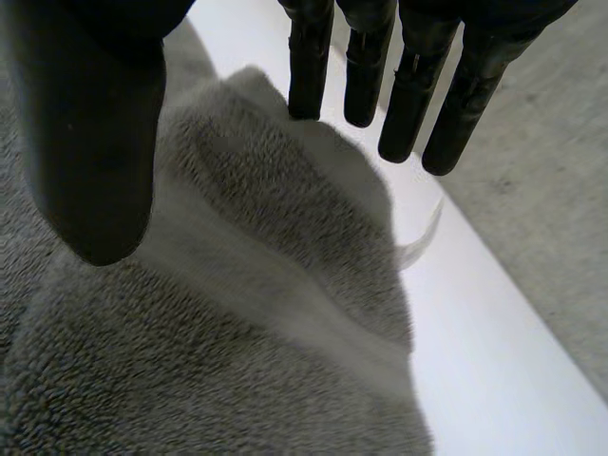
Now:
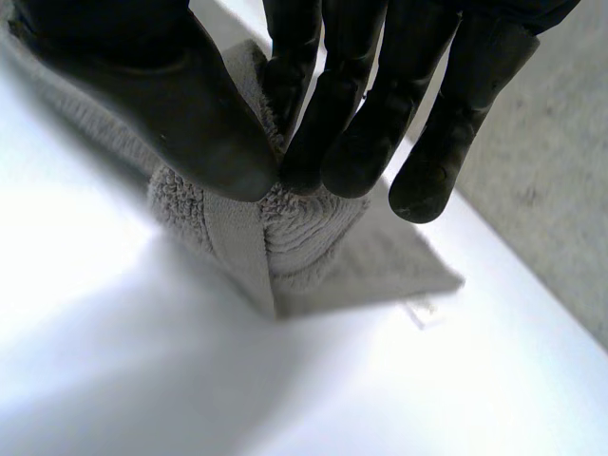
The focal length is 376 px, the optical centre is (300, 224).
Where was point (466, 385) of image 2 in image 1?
[425, 386]
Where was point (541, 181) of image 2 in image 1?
[516, 170]
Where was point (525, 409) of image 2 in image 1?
[477, 405]
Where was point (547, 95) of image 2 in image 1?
[531, 81]
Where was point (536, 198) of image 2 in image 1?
[509, 186]
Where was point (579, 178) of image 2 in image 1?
[552, 170]
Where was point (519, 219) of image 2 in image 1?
[489, 207]
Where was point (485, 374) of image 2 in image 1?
[443, 373]
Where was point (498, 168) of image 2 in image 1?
[474, 153]
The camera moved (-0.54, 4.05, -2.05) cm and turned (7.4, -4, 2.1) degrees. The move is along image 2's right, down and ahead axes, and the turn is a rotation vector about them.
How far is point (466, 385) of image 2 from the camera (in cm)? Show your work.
In image 1: (425, 386)
Lens distortion: small
Corrected for the turn = (425, 386) rotated by (-7.4, 4, -2.1) degrees = (472, 447)
Parallax in y = 447 − 385 = 62 px
Pixels from centre = 447 − 224 = 223 px
Depth = (focal length × move down − pixels from centre × move ahead) ÷ parallax = (376 × 4.05 − 223 × (-2.05)) ÷ 62 = (1522.8 − (-457.15)) ÷ 62 = 1979.95 ÷ 62 = 31.9 cm
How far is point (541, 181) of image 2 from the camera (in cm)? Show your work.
In image 1: (516, 170)
Lens distortion: small
Corrected for the turn = (516, 170) rotated by (-7.4, 4, -2.1) degrees = (548, 209)
Parallax in y = 209 − 181 = 28 px
Pixels from centre = 209 − 224 = -15 px
Depth = (focal length × move down − pixels from centre × move ahead) ÷ parallax = (376 × 4.05 − (-15) × (-2.05)) ÷ 28 = (1522.8 − 30.75) ÷ 28 = 1492.05 ÷ 28 = 53.3 cm
